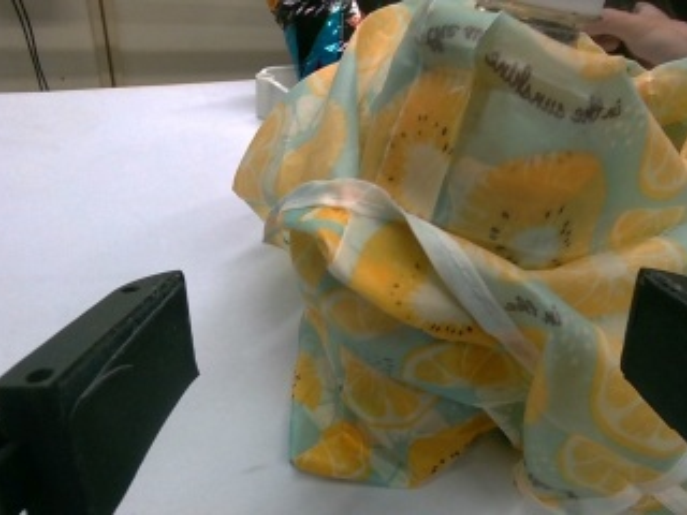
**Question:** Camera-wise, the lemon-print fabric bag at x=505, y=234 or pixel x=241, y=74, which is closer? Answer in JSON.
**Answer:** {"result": "lemon-print fabric bag at x=505, y=234"}

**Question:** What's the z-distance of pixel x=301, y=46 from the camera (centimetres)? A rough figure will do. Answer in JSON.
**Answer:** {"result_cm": 42}

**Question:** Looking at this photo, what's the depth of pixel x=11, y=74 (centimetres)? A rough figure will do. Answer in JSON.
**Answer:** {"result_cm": 126}

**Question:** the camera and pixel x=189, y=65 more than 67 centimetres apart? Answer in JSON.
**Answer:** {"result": true}

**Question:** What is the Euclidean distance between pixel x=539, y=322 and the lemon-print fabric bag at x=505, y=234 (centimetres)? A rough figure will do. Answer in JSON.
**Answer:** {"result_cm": 2}

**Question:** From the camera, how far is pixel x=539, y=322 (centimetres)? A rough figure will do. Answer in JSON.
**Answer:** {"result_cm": 11}

